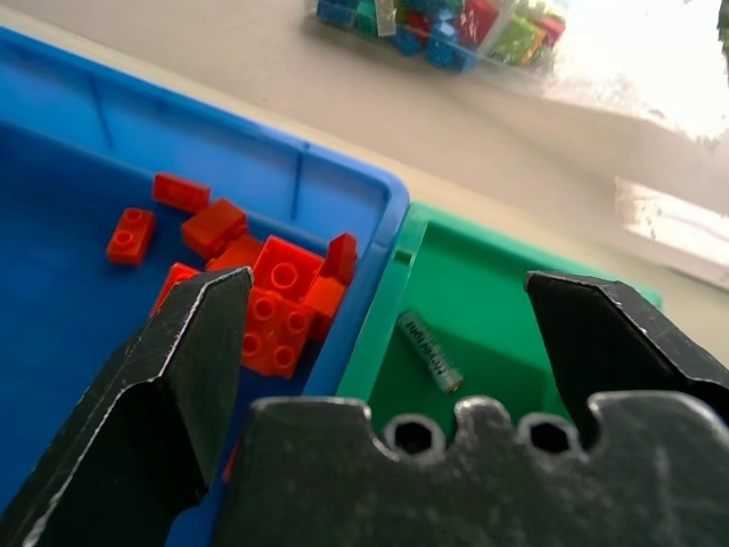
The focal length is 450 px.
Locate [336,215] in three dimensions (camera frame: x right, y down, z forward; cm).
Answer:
(-1.2, -3.1, 24.3)

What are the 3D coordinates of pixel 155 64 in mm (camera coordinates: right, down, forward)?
(-156, -161, 343)

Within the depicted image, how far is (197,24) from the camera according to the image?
0.38 metres

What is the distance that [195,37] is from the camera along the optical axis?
373 millimetres

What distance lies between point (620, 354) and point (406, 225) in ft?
0.46

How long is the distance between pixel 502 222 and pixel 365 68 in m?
0.19

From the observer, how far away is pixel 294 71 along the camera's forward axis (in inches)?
14.65

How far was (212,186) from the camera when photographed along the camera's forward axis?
10.17 inches

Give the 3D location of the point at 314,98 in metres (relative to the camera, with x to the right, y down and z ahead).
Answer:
(-0.034, -0.139, 0.357)

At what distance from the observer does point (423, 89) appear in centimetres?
39.3

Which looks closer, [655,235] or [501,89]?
[655,235]

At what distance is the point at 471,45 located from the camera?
14.86 inches

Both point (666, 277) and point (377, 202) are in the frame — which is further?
point (666, 277)

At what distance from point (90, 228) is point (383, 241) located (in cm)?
15.9

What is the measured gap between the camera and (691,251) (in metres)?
0.34

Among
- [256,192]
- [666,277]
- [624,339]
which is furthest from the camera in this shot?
[666,277]

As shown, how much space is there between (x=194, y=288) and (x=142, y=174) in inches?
8.72

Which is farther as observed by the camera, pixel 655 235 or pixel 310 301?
pixel 655 235

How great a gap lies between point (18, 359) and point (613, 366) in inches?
8.91

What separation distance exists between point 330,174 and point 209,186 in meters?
0.08

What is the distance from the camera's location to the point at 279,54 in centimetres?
38.1

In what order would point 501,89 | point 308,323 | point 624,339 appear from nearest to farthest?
point 624,339 < point 308,323 < point 501,89

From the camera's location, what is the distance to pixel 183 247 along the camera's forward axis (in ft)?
0.80
